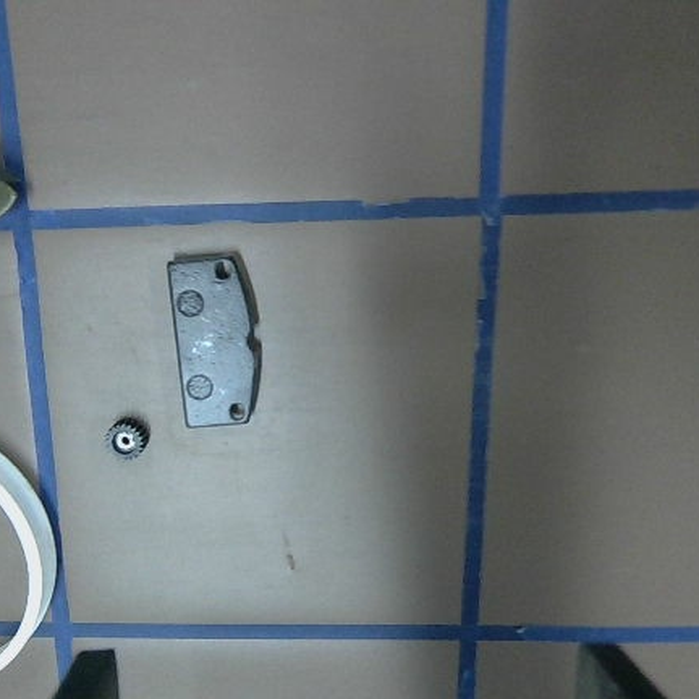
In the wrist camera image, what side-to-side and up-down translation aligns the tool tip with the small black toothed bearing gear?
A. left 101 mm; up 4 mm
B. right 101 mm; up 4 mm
A
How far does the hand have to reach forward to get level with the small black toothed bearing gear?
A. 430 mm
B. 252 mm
B
